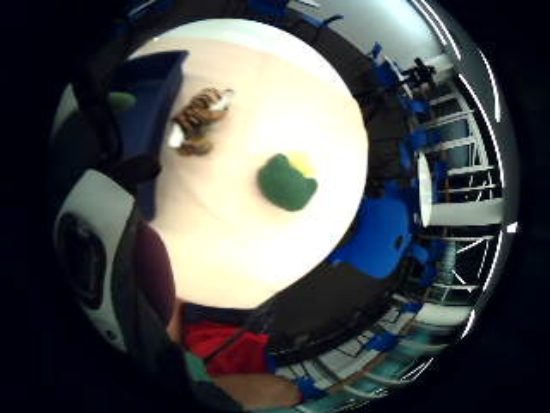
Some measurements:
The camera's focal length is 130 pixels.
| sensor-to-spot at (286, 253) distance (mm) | 335 |
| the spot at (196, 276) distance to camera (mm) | 252 |
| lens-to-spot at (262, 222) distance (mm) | 311 |
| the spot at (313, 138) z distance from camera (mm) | 361 |
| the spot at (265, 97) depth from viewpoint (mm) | 297 |
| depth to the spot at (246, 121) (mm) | 284 |
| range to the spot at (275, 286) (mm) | 325 |
